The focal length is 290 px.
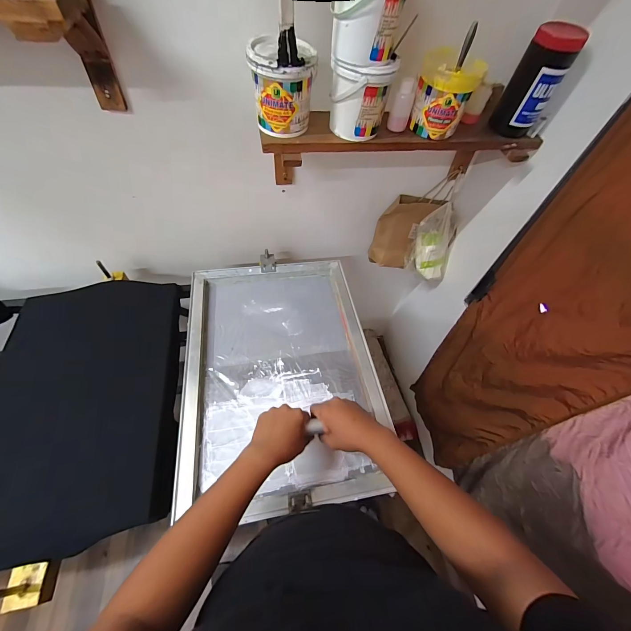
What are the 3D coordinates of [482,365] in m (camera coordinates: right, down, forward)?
(0.555, 0.166, 0.978)

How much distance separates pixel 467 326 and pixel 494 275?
212 mm

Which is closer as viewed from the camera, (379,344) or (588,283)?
(588,283)

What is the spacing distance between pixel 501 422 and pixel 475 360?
203 mm

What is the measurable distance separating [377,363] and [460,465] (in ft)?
2.002

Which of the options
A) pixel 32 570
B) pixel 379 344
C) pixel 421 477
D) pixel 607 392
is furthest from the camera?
pixel 379 344

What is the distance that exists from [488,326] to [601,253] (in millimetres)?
361

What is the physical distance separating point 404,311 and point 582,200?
2.812ft

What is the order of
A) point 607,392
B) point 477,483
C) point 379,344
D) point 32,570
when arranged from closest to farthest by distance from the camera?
point 32,570 < point 607,392 < point 477,483 < point 379,344

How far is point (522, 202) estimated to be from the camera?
0.755 metres

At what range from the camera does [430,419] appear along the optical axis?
50.60 inches

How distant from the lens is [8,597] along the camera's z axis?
0.497 metres

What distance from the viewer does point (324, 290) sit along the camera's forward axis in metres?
0.903

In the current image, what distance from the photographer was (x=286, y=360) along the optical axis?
2.522 feet

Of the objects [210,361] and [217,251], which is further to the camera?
[217,251]

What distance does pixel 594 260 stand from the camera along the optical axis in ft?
2.020

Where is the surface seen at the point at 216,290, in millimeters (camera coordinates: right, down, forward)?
(-292, -73, 873)

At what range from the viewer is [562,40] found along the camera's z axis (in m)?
0.541

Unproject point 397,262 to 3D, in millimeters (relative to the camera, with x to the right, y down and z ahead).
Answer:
(303, -196, 1086)

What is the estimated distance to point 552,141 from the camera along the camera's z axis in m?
0.662

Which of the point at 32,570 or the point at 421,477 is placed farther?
the point at 32,570

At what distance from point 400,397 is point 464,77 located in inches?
53.64

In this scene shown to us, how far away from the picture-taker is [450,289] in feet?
3.584
